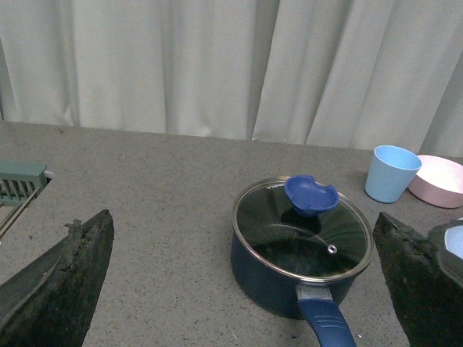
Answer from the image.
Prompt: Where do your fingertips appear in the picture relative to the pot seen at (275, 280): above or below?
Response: The fingertips appear above the pot seen at (275, 280) in the picture.

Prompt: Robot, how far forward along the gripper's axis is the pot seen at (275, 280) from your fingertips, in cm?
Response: 14.6 cm along the approach axis.

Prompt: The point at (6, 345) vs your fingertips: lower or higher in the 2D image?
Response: In the 2D image, the point at (6, 345) appears lower than the fingertips.

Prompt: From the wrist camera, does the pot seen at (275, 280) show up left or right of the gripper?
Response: Right for the pot seen at (275, 280).

